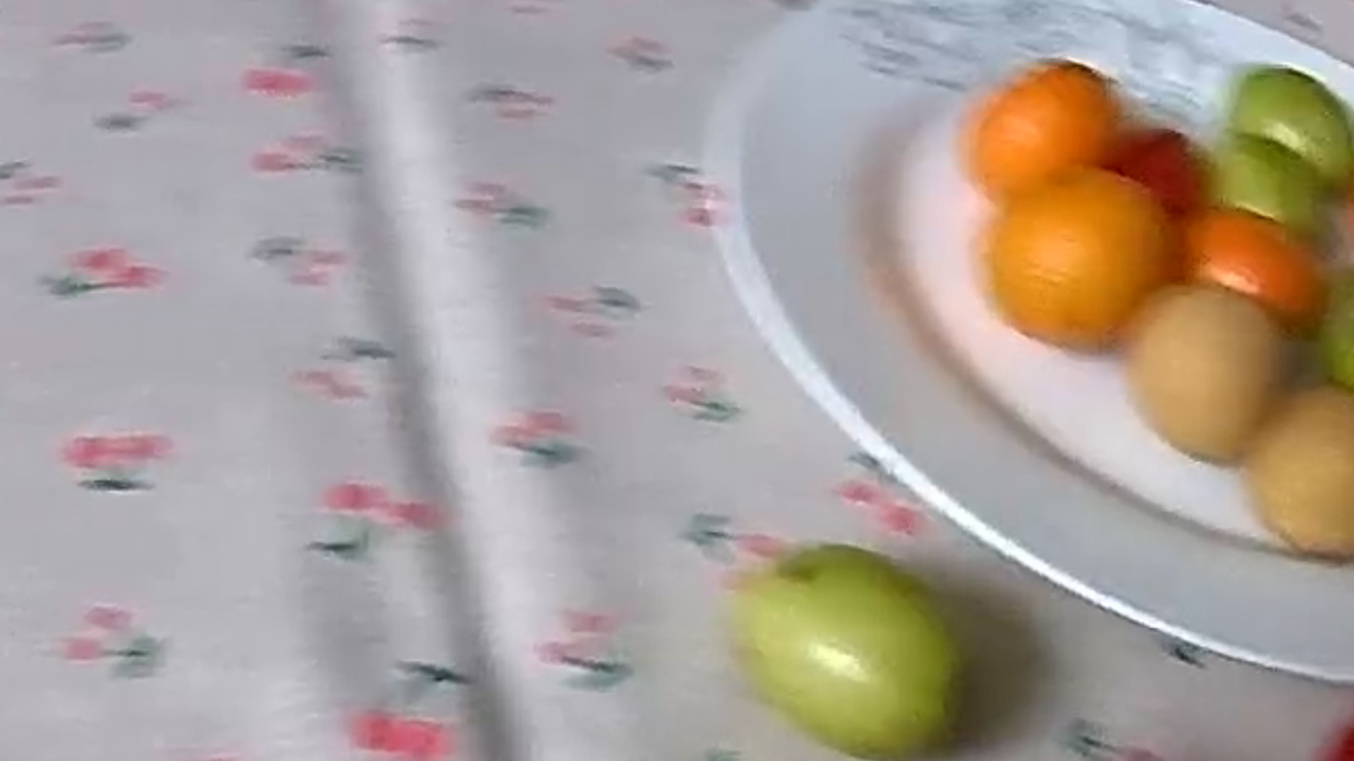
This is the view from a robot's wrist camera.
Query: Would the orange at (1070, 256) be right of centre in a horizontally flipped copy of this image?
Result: no
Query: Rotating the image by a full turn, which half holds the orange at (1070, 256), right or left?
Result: right
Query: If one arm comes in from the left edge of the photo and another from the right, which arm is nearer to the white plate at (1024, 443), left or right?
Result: right
